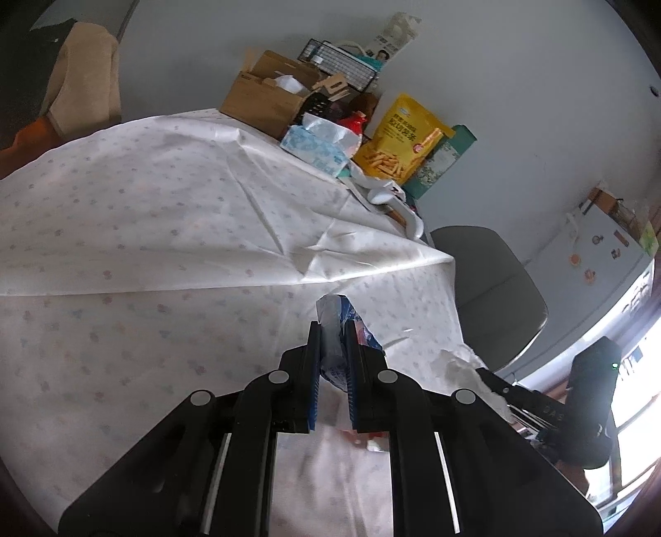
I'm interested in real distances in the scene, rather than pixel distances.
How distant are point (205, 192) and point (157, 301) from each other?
0.531 ft

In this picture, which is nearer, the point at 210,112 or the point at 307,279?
the point at 307,279

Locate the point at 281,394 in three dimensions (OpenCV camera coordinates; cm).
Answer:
(-1.6, 4.3, 7.5)

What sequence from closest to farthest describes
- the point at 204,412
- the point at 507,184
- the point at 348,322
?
the point at 204,412
the point at 348,322
the point at 507,184

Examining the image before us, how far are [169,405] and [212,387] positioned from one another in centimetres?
3.6

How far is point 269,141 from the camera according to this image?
471 mm

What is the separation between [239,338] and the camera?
0.617 feet

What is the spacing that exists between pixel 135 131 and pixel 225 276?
290mm

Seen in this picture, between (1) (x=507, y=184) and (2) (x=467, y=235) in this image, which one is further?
(1) (x=507, y=184)

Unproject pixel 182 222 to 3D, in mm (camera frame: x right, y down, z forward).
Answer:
(-150, -43, 224)

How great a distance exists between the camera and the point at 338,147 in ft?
1.65

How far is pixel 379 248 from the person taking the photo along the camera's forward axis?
0.41 metres

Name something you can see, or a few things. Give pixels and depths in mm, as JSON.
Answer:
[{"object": "floral tablecloth", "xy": [165, 248], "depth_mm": 193}, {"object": "blue-and-white tissue pack", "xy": [336, 326], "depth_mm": 123}, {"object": "yellow snack bag", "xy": [403, 139], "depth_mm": 688}, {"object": "grey chair", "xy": [492, 285], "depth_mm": 650}, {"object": "blue tissue box", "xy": [314, 151], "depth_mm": 482}, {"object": "cardboard box", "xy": [265, 99], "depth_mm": 453}]

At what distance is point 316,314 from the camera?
25.5 centimetres

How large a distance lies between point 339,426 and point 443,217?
3.426ft

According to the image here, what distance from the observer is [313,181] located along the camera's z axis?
46.1 centimetres

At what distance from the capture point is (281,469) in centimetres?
13.3

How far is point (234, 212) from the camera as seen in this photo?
28.1cm
